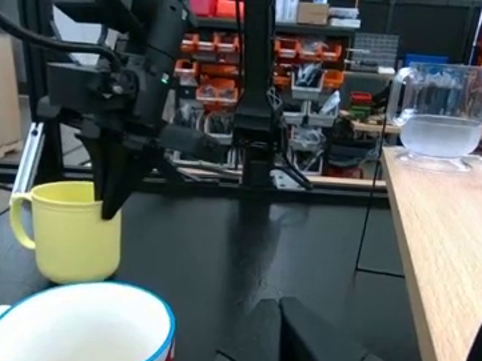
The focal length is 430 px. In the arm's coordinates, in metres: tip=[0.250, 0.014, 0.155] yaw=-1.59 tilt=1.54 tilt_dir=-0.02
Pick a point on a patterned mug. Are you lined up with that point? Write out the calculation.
Patterned mug: at (74, 347)
Going straight down, the gripper lands: below the image
Offset right in the image: about -0.092 m
Offset up in the image: about 0.094 m
Image right, in the arm's axes = (cos(yaw), sin(yaw)) = (cos(-1.59), sin(-1.59)) = (-0.019, -1.000)
Image up, in the arm's axes = (-sin(yaw), cos(yaw)) = (1.000, -0.019)
Move = offset right * image right + offset up * image up = -0.092 * (-0.019, -1.000) + 0.094 * (1.000, -0.019) = (0.096, 0.090) m
New position = tip + move = (0.250, 0.014) + (0.096, 0.090) = (0.346, 0.104) m
Length of the move = sqrt(0.096^2 + 0.090^2) = 0.132 m
Lined up (within 0.02 m)? 0.132 >= 0.02, so no
